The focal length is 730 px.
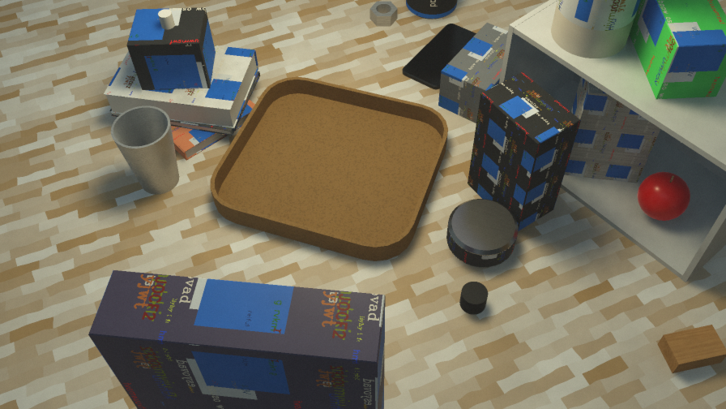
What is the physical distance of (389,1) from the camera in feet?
3.89

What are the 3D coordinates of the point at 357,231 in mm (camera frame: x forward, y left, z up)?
(926, 7, -34)

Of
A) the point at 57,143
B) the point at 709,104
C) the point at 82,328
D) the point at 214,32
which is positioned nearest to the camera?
the point at 709,104

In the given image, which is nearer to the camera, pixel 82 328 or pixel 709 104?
pixel 709 104

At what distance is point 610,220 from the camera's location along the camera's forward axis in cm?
92.5

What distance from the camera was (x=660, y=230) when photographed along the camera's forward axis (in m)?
0.91

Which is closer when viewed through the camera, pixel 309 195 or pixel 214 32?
pixel 309 195

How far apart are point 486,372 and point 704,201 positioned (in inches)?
14.96

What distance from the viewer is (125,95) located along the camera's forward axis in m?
1.00

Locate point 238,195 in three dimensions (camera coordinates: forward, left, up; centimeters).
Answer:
(96.6, 16.4, 1.2)

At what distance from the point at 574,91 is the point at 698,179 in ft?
0.71

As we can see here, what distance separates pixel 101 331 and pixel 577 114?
0.64 meters

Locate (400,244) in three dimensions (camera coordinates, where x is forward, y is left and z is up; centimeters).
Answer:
(89.2, -4.6, -4.9)

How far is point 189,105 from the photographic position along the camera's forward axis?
0.99 metres

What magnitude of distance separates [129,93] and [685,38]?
69.8 centimetres

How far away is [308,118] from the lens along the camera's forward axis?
1050mm

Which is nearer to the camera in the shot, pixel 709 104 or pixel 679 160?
pixel 709 104

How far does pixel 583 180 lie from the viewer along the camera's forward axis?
96.5 cm

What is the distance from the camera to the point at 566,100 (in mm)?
1058

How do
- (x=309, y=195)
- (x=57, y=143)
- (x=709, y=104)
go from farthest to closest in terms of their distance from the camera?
(x=57, y=143) > (x=309, y=195) > (x=709, y=104)

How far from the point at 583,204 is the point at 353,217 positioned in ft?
0.98

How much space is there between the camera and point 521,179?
2.807 feet

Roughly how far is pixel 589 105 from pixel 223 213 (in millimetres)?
473
